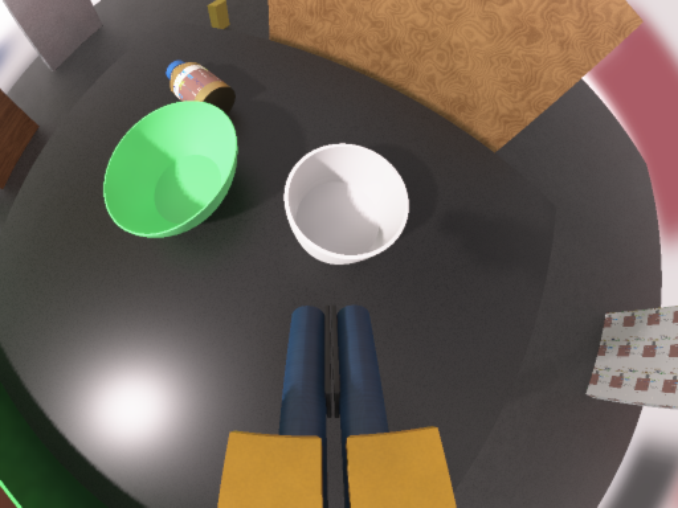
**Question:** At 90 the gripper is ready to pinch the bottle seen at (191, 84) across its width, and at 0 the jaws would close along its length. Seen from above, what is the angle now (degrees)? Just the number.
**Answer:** 45

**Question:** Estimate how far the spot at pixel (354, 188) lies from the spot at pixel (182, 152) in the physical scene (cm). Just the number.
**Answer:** 19.8

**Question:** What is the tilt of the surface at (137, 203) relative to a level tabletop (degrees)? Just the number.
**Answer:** 58

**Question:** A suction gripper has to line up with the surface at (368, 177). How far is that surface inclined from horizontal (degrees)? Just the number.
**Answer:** 84

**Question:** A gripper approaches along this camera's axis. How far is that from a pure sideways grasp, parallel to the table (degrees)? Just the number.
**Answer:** 76

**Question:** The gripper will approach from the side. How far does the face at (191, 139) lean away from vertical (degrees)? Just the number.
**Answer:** 34

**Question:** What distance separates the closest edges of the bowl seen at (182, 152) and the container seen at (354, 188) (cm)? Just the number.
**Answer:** 4.7

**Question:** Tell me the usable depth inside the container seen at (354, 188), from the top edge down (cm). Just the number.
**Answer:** 5.7

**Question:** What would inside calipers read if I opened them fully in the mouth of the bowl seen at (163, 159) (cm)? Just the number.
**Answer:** 13.7

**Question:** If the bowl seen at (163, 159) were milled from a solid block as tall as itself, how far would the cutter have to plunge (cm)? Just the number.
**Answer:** 5.9

